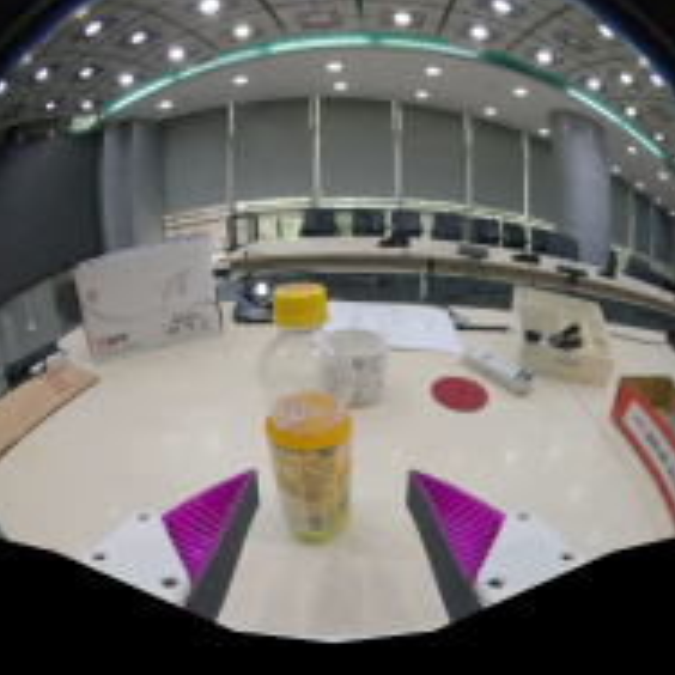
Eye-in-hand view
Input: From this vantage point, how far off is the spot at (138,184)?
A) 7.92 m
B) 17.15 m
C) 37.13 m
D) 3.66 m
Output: D
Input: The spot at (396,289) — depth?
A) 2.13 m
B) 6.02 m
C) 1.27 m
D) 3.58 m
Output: A
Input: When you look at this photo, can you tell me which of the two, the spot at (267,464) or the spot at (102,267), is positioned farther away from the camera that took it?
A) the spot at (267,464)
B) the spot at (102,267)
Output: B
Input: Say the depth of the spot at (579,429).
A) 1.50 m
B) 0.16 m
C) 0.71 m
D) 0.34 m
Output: D
